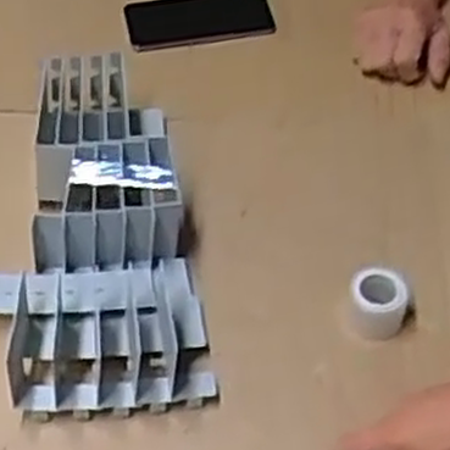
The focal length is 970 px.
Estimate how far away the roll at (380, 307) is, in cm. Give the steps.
Edges: (380, 266), (380, 339)
Real size ≈ 5.8 cm
Size in the image = 339 - 266 = 73 px
Depth = focal length × real size / size in the image = 970 × 5.8 / 73 = 77.1 cm
